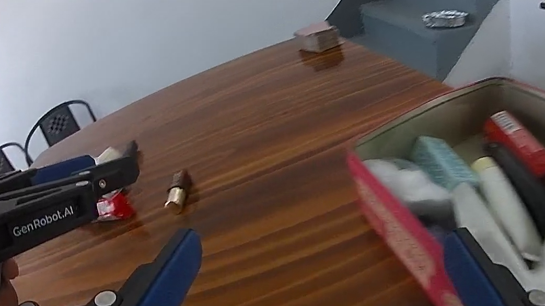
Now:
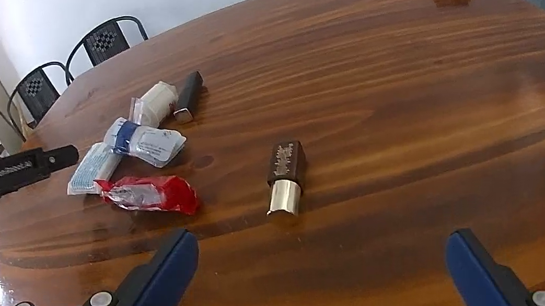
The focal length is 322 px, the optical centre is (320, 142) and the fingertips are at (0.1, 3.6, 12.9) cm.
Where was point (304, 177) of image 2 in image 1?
[189, 188]
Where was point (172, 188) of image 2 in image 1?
[117, 200]
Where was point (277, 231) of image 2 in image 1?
[173, 217]
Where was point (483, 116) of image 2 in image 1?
[298, 141]
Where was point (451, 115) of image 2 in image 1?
[277, 144]
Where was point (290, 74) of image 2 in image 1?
[192, 135]
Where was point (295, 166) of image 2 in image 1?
[182, 181]
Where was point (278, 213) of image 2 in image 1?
[170, 204]
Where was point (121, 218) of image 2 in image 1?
[86, 230]
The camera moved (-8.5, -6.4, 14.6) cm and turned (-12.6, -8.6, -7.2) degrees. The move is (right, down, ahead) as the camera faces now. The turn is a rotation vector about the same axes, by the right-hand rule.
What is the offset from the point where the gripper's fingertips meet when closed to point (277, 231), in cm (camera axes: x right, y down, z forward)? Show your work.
In image 1: (173, 217)
Lens distortion: significant, but it mostly cancels in the depth
With the camera's turn undone = (173, 217) rotated by (12.6, 8.6, 7.2) degrees = (227, 128)
Parallax in y = 128 - 231 = -103 px
Pixels from centre = 128 - 142 = -14 px
Depth = (focal length * move down - pixels from centre * move ahead) / parallax = (322 * (-6.4) - (-14) * 14.6) / (-103) = (-2060.8 - (-204.4)) / (-103) = -1856.4 / (-103) = 18.0 cm
Right of the camera ~ -2.5 cm
Down from the camera ~ 5.2 cm
From the fingertips = (right, down, depth) - fingertips = (-2.5, 5.2, 18.0) - (0.1, 3.6, 12.9) = (-2.6, 1.6, 5.1) cm
Between the fingers? no
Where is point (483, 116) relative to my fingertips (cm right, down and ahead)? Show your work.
In image 1: (298, 141)
Lens distortion: too large to triangulate
Depth by eye ~ 21.9 cm
Right of the camera ~ 12.3 cm
Down from the camera ~ -2.0 cm
From the fingertips = (right, down, depth) - fingertips = (12.3, -2.0, 21.9) - (0.1, 3.6, 12.9) = (12.2, -5.6, 9.0) cm
Between the fingers? no
